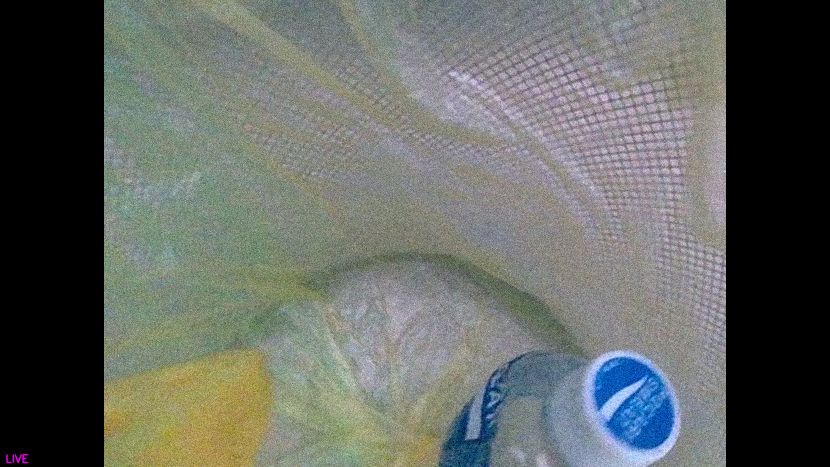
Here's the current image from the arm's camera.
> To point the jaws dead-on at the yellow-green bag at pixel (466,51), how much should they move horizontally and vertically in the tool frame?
Left 0.010 meters, up 0.036 meters.
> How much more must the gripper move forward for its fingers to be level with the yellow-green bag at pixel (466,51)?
0.080 meters.
